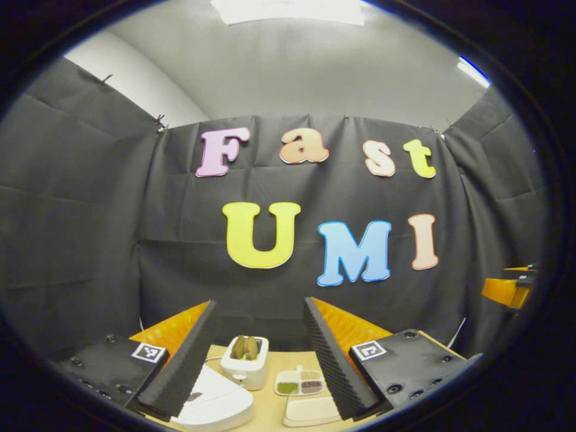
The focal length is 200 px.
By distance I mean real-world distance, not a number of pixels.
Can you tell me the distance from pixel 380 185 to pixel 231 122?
0.932 m

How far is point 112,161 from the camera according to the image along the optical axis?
0.629 m

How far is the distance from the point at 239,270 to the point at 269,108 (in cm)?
245.4

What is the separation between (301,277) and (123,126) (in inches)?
52.11

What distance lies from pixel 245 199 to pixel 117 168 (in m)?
0.724

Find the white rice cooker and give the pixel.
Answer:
[215, 407]

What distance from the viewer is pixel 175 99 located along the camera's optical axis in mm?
1612

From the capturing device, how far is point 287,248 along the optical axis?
32.82 inches

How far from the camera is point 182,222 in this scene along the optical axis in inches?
33.40

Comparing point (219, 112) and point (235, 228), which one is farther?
point (219, 112)

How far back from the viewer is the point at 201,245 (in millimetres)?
824

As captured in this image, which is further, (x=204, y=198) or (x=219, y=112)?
(x=219, y=112)

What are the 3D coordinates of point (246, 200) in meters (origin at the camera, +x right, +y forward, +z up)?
(-0.195, 0.884, 0.083)

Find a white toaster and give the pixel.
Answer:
[246, 367]

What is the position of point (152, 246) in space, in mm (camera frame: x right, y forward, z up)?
(-692, 798, -183)

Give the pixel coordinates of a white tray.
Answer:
(310, 411)

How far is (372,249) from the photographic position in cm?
80.7

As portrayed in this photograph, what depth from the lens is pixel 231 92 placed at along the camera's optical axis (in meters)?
1.955

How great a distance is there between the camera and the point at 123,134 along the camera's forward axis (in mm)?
676
